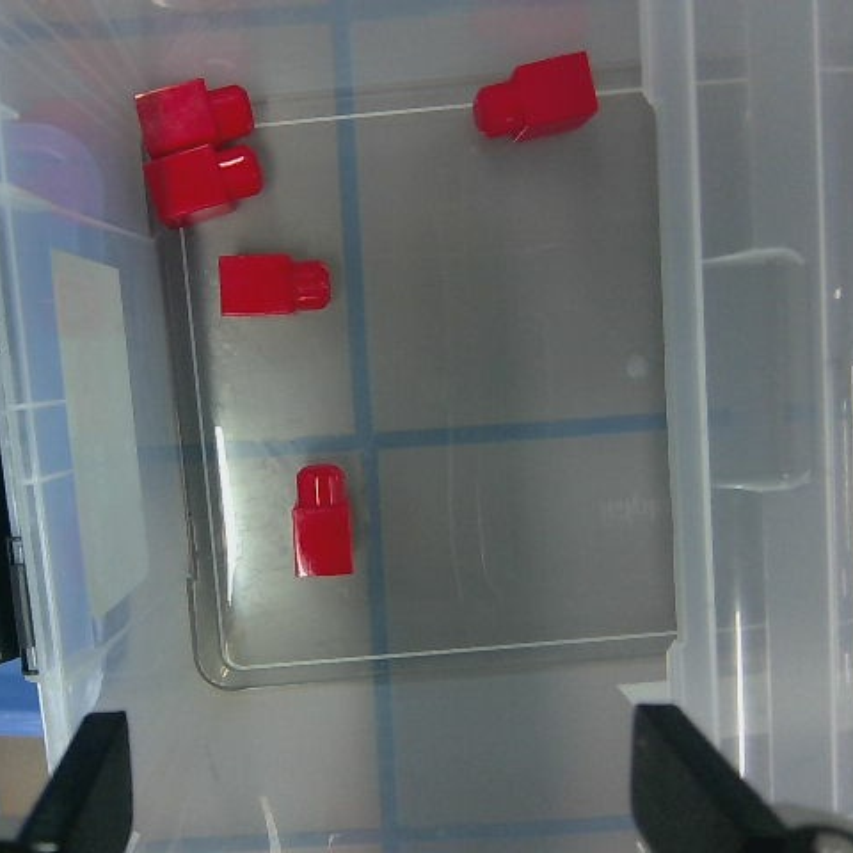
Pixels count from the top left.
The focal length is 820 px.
the red block located at (546, 98) how wide
Options: 17 millimetres | 36 millimetres
Answer: 36 millimetres
Sanity check: how long is the red block located at (546, 98) really?
Options: 105 millimetres | 61 millimetres
Answer: 61 millimetres
